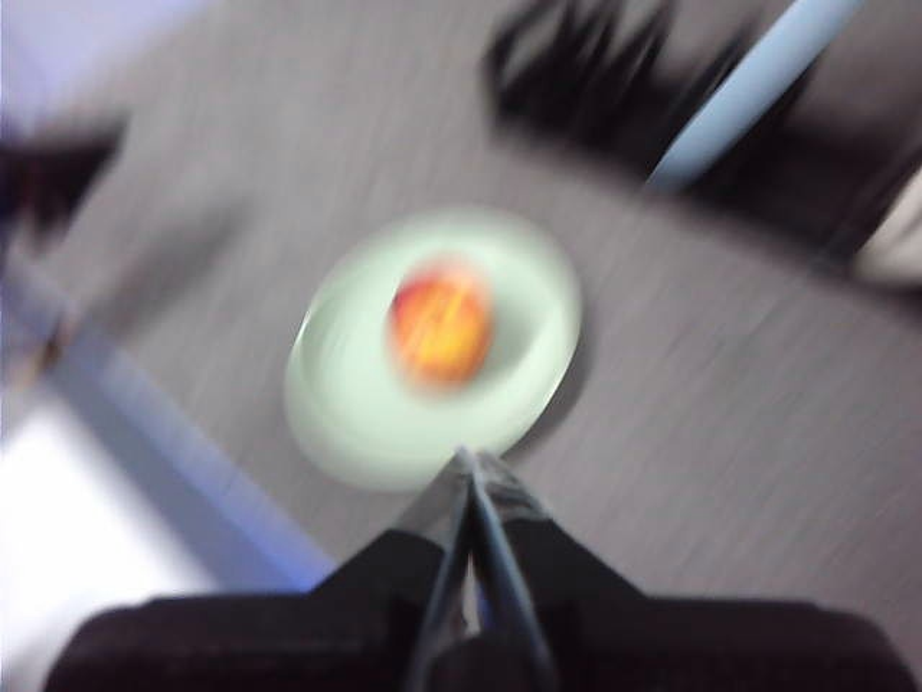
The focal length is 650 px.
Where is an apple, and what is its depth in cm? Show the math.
Position in the image: (440, 325)
Edges: (441, 265), (441, 385)
Apparent size = 385 - 265 = 120 px
Physical size ≈ 7.9 cm
Distance = focal length · physical size / apparent size = 650 · 7.9 / 120 = 42.8 cm
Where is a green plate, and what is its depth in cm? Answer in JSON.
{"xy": [345, 418], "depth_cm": 45.2}
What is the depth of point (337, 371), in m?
0.476
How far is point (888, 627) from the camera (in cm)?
32.8
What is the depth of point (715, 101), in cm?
37.5
